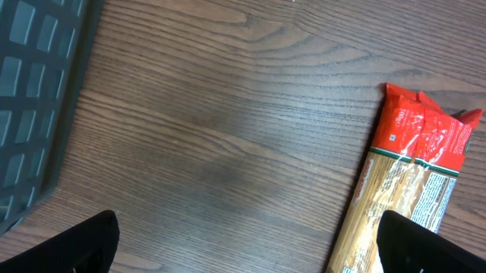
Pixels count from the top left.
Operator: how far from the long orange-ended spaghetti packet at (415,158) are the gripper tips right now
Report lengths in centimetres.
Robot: 20.5 centimetres.
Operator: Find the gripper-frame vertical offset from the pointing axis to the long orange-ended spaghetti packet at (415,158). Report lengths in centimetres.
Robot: Down: 4.4 centimetres.
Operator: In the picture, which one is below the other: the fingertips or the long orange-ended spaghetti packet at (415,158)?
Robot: The fingertips.
